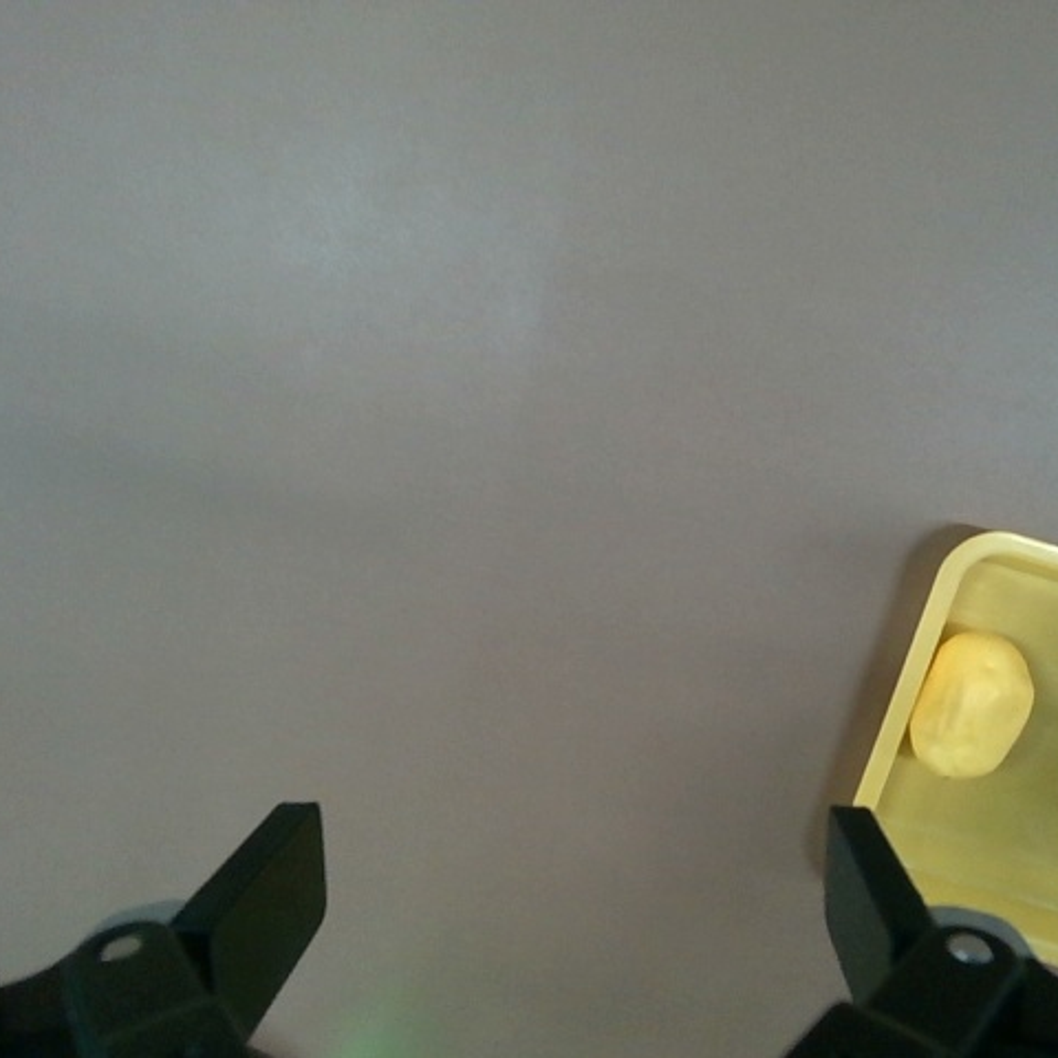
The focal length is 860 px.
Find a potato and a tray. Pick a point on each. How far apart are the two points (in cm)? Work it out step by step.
Potato: pixel (973, 704), depth ≈ 50.9 cm
Tray: pixel (891, 750), depth ≈ 54.3 cm
Offset across the image ≈ 5.3 cm
Depth offset = 54.3 - 50.9 = 3.4 cm
Straight-line distance = √(offset across the image² + depth offset²) = √(5.3² + 3.4²) = 6.3 cm
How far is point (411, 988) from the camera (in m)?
0.625
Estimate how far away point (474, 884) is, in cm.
60.5
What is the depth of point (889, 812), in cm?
56.9
